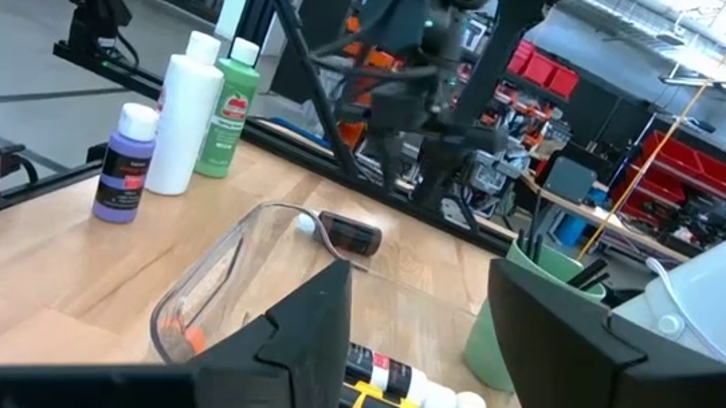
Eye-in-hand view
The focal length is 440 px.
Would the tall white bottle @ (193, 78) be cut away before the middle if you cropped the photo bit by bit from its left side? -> Yes.
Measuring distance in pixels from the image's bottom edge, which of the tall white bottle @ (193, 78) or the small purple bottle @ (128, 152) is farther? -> The tall white bottle.
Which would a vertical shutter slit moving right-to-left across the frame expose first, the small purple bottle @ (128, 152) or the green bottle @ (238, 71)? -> The green bottle.
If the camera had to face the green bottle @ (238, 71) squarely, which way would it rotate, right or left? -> Left.
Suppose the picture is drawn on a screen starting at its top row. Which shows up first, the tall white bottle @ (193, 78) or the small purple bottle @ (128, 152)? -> The tall white bottle.
